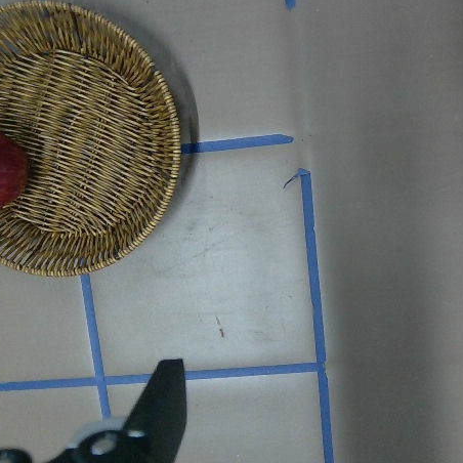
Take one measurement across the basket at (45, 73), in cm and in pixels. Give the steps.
Real size: about 24.6 cm
Edges: (65, 3), (65, 275)
Apparent size = 275 - 3 = 272 px
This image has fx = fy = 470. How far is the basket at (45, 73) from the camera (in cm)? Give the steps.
Depth = focal length * real size / apparent size = 470 * 24.6 / 272 = 42.5 cm
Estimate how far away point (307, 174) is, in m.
0.467
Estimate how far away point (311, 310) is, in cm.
48.7
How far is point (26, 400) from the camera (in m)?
0.518
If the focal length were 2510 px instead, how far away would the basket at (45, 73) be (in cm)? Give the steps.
Depth = focal length * real size / apparent size = 2510 * 24.6 / 272 = 227.0 cm
